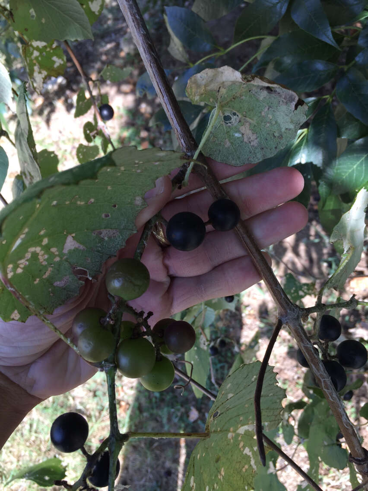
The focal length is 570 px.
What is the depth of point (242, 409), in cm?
23.1
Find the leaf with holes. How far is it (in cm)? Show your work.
Pixel: (245, 114)
Edge pixels: (187, 86), (293, 138)
Span in pixels = √((293 − 187)² + (138 − 86)²) = 118 px
True span ≈ 5.1 cm
Depth = focal length × true span ÷ span in pixels = 570 × 5.1 ÷ 118 = 24.6 cm
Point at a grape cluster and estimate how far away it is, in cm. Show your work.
Pixel: (131, 337)
Edge pixels: (106, 272), (168, 386)
Span in pixels = √((168 − 106)² + (386 − 272)²) = 130 px
True span ≈ 5.0 cm
Depth = focal length × true span ÷ span in pixels = 570 × 5.0 ÷ 130 = 21.9 cm
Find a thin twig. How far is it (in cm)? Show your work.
Pixel: (260, 392)
Edge pixels: (261, 463), (279, 318)
Span in pixels = √((279 − 261)² + (463 − 318)²) = 146 px
True span ≈ 5.7 cm
Depth = focal length × true span ÷ span in pixels = 570 × 5.7 ÷ 146 = 22.3 cm
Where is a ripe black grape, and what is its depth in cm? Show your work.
Pixel: (185, 231)
Edge pixels: (167, 239), (204, 222)
Span in pixels = √((204 − 167)² + (239 − 222)²) = 41 px
True span ≈ 1.7 cm
Depth = focal length × true span ÷ span in pixels = 570 × 1.7 ÷ 41 = 23.6 cm
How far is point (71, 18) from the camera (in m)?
0.293
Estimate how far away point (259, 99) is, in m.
0.242
